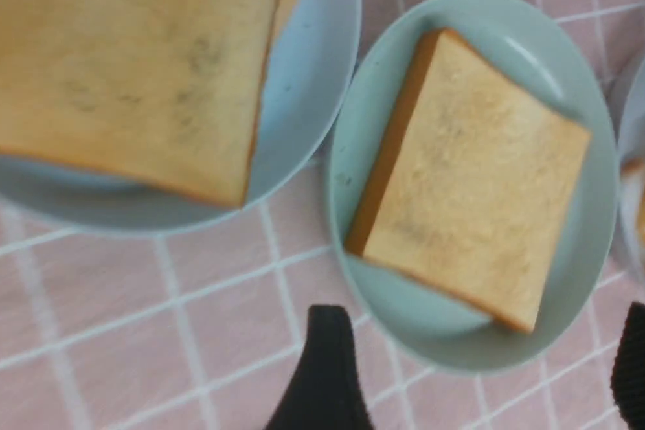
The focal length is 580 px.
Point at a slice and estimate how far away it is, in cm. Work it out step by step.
Pixel: (460, 214)
Opposite edges: (437, 289), (513, 83)
Span in the image = sqrt((513 - 437)^2 + (289 - 83)^2) = 220 px
Physical span: about 10.7 cm
Distance from the camera = focal length * physical span / span in the image = 580 * 10.7 / 220 = 28.2 cm
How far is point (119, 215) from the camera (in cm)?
20.9
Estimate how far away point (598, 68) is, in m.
0.346
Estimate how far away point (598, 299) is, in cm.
35.3
